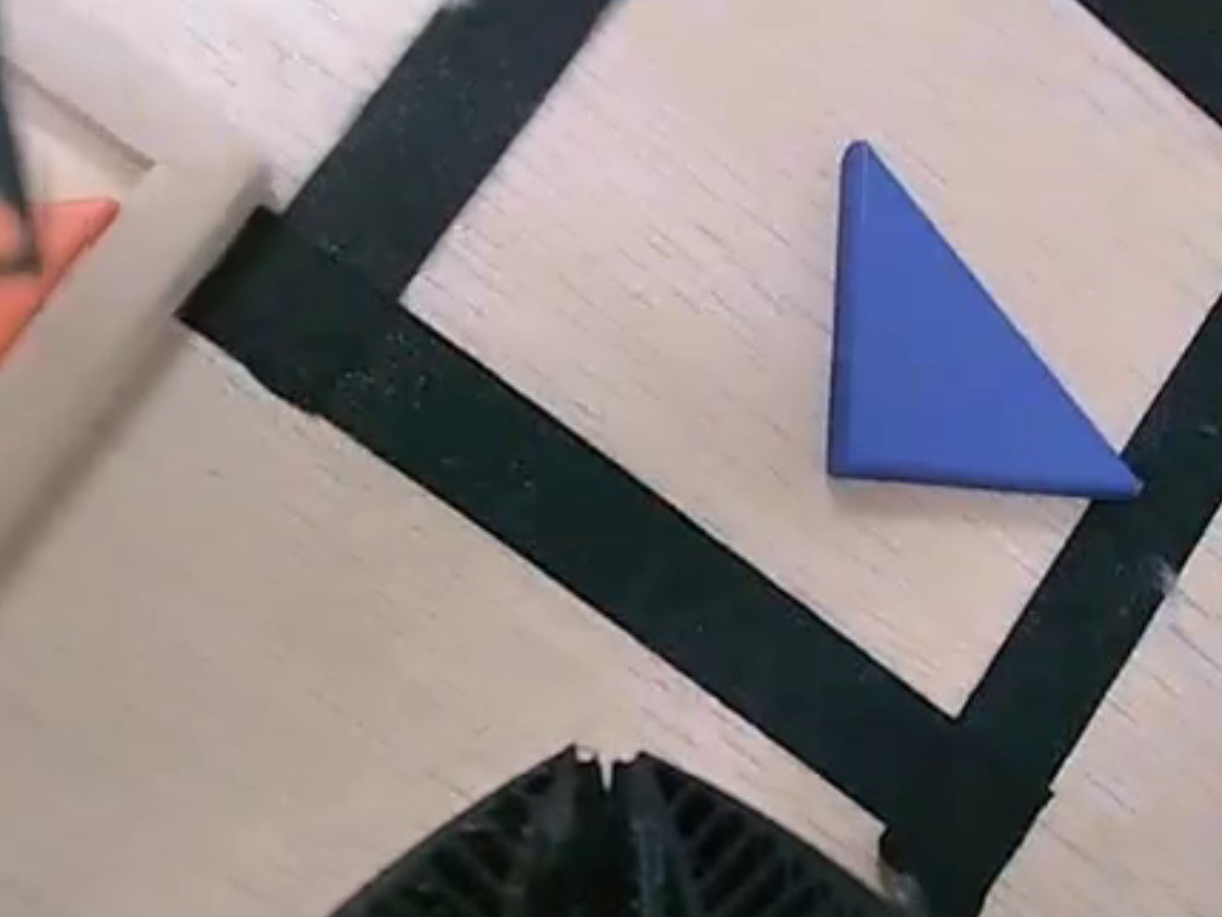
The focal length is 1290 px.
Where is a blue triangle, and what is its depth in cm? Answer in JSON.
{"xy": [943, 349], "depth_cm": 18.7}
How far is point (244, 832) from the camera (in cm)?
17.2
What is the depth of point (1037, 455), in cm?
18.9
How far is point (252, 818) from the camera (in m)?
0.172
